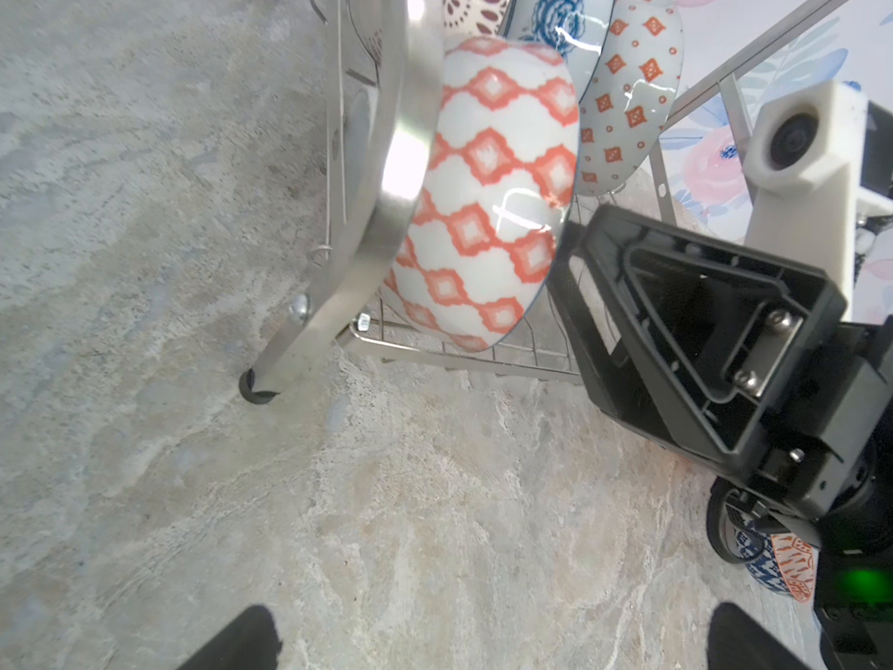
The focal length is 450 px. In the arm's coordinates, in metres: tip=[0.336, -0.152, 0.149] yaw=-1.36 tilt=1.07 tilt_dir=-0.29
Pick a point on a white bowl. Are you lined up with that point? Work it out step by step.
White bowl: at (625, 106)
Spot straight below the gripper: (282, 597)
Gap right in the image ≈ 0.107 m
Gap up in the image ≈ 0.240 m
Image right, in the arm's axes = (cos(yaw), sin(yaw)) = (cos(-1.36), sin(-1.36)) = (0.209, -0.978)
Image up, in the arm's axes = (-sin(yaw), cos(yaw)) = (0.978, 0.209)
Move = gap right × image right + gap up × image up = 0.107 × (0.209, -0.978) + 0.240 × (0.978, 0.209) = (0.257, -0.054) m
Goal = tip + move = (0.336, -0.152) + (0.257, -0.054) = (0.593, -0.206) m
Distance to move = √(0.257² + (-0.054)²) = 0.263 m
Lined up (within 0.02 m)? 0.263 ≥ 0.02, so no
